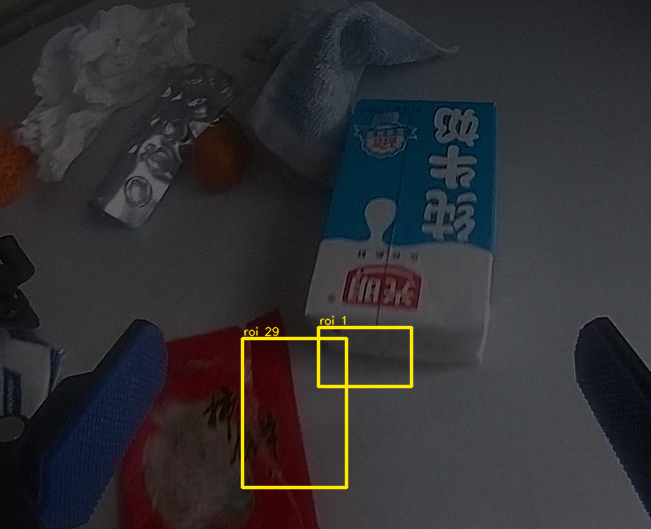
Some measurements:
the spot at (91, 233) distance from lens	0.27 meters.
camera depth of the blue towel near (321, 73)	0.20 meters.
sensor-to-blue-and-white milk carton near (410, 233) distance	0.18 meters.
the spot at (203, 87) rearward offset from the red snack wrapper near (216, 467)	0.10 meters.
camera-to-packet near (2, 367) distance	0.23 meters.
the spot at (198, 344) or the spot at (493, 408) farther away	The spot at (198, 344).
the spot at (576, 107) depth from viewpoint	0.24 meters.
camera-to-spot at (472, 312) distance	0.16 meters.
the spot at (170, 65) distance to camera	0.31 meters.
